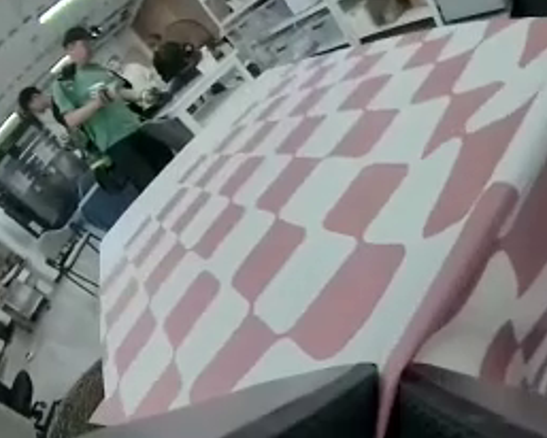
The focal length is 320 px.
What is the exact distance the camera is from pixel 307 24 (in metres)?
3.160

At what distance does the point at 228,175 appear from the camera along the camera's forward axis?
545 millimetres

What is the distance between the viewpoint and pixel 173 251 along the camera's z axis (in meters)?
0.505

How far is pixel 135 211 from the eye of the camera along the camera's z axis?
0.849m

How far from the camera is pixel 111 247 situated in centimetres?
78.7

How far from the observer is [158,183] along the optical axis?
861 millimetres

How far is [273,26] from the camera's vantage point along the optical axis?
3.570 meters

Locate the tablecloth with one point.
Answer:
[330,241]
